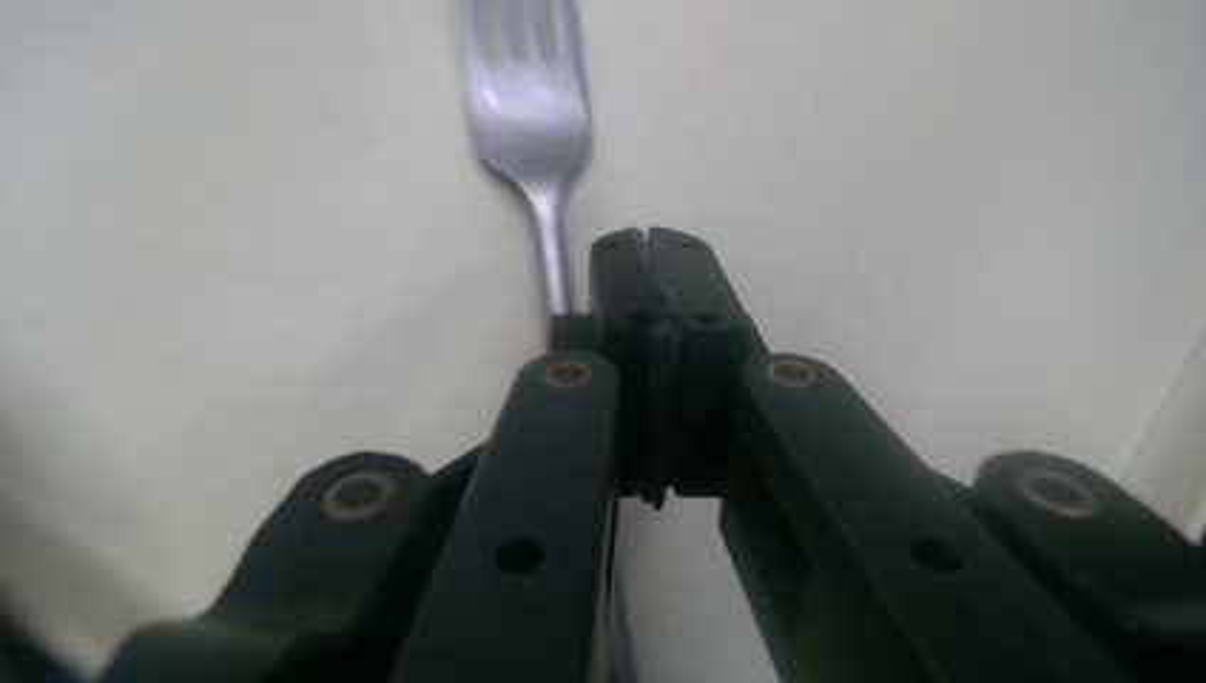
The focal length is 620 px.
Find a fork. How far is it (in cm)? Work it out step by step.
Position in the image: (533, 129)
Endpoints: (482, 161), (592, 145)
Size in the image = sqrt((592 - 482)**2 + (161 - 145)**2) = 111 px
Real size ~ 2.2 cm
Depth = focal length * real size / size in the image = 620 * 2.2 / 111 = 12.3 cm
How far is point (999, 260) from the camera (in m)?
0.142
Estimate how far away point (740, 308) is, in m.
0.089
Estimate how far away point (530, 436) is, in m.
0.070
